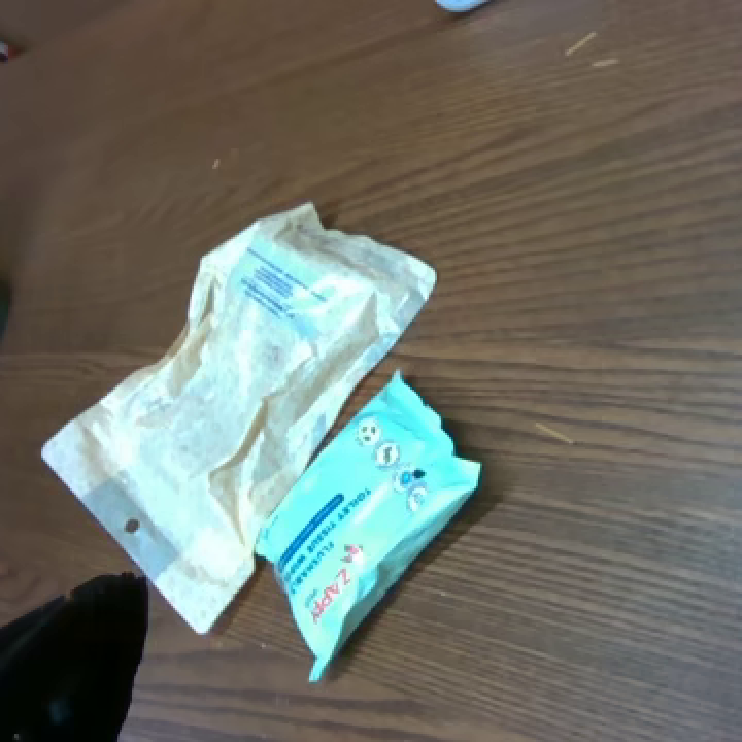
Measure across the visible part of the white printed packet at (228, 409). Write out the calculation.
Real span ≈ 23.2 cm
Opposite edges: (122, 542), (366, 238)
Span in the image = √((366 - 122)² + (542 - 238)²) = 390 px
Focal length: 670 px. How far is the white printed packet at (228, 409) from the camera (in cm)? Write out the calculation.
Distance = focal length × real span / span in the image = 670 × 23.2 / 390 = 39.9 cm
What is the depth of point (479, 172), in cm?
36.4
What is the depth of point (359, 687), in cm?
30.7
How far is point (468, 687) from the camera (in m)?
0.281
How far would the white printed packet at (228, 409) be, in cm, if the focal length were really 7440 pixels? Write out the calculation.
Distance = focal length × real span / span in the image = 7440 × 23.2 / 390 = 442.6 cm
